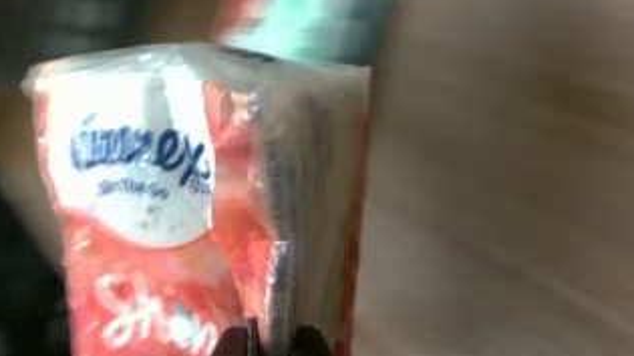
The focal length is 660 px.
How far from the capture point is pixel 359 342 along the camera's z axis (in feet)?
1.29

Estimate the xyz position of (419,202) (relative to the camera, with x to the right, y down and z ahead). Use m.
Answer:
(0.055, 0.012, 0.365)

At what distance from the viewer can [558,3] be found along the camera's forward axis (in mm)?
311

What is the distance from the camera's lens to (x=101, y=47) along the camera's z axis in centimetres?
59.7

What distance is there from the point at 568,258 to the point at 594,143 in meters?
0.05

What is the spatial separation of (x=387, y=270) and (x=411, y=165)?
0.06m

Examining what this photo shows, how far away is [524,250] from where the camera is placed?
0.32 m

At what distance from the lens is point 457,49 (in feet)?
1.16

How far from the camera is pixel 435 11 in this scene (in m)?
0.37

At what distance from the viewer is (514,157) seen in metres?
0.32

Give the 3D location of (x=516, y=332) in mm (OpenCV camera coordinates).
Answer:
(92, 71, 317)

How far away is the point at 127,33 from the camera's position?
605 mm

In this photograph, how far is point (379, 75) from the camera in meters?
0.40

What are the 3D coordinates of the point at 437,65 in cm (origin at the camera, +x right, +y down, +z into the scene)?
(6.6, -6.3, 36.2)
